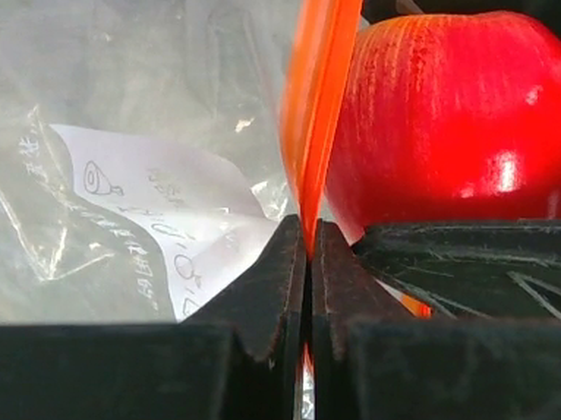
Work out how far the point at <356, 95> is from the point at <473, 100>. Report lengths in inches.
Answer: The distance is about 1.2 inches.
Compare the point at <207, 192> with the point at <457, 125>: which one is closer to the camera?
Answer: The point at <457, 125> sits closer.
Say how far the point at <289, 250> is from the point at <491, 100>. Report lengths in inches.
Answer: It comes to 2.4 inches.
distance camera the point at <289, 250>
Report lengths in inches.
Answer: The point at <289, 250> sits about 4.6 inches away.
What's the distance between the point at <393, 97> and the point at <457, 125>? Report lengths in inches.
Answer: Roughly 0.7 inches in a straight line.
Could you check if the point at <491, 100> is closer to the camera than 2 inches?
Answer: no
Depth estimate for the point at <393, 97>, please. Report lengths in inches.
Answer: 5.4 inches from the camera.
